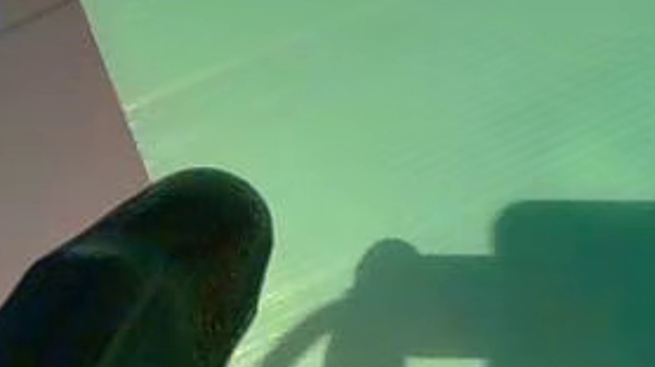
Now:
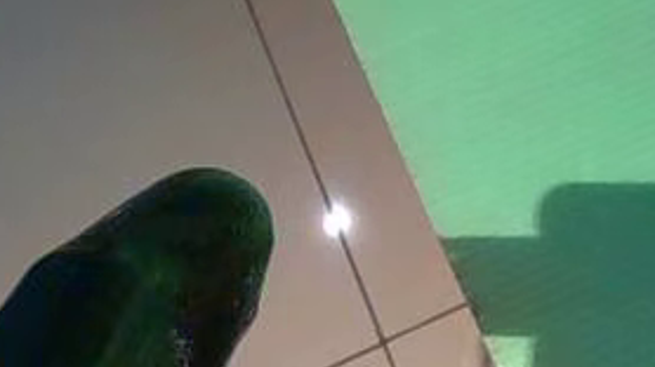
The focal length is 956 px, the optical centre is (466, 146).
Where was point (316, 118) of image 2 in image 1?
hidden
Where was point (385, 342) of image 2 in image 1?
out of view
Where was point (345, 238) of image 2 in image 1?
hidden
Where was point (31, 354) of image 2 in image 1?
on the gripper
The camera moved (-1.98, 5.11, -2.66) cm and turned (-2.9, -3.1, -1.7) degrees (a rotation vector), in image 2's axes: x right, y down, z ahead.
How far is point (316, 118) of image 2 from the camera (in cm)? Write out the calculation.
Same point in image 1: hidden, so can't triangulate
Depth by eye ≈ 87.2 cm
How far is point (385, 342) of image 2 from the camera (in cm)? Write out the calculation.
Same point in image 1: out of view, so can't triangulate
Depth by eye ≈ 79.5 cm
